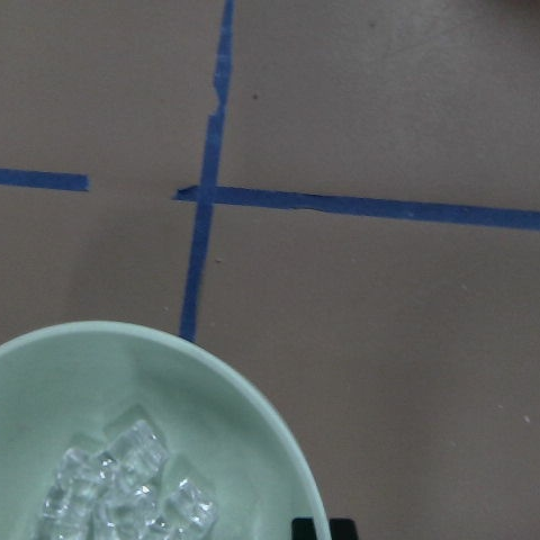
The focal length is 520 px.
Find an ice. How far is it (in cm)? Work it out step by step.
Location: (138, 450)
Edges: (121, 433), (154, 477)
Size in pixels = √((154 − 121)² + (477 − 433)²) = 55 px
True size ≈ 2.1 cm
Distance from the camera = focal length × true size ÷ size in pixels = 520 × 2.1 ÷ 55 = 19.9 cm
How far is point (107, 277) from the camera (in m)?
0.297
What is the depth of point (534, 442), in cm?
26.0
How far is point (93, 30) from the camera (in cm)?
30.8
